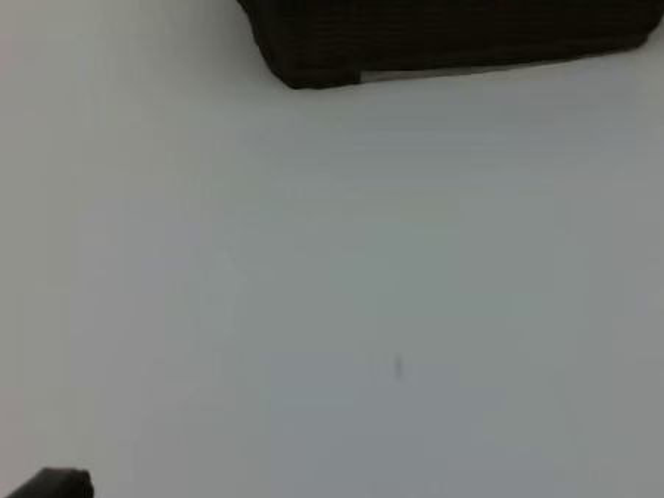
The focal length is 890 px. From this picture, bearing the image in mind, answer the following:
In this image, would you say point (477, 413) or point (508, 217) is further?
point (508, 217)

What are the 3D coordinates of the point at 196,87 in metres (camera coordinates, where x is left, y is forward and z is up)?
(0.081, 0.540, 0.096)

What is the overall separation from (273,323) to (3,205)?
16.1cm

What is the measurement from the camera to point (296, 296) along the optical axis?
1.460 ft

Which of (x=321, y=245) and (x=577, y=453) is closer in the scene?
(x=577, y=453)

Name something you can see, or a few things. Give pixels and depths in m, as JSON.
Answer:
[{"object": "dark basket", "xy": [473, 12], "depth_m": 0.501}]

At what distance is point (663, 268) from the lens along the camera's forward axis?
457 mm

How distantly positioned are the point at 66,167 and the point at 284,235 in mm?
129

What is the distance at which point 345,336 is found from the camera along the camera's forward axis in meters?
0.430

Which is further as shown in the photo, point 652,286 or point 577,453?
point 652,286

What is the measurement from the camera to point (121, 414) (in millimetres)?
403

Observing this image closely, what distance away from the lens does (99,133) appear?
51.5cm

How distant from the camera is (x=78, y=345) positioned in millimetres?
426

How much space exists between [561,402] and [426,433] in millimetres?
66

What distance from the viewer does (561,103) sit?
1.750 feet

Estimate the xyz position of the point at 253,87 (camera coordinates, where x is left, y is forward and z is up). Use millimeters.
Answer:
(47, 540, 96)

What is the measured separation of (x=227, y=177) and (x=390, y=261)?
0.105 meters

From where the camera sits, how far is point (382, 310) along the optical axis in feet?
1.444
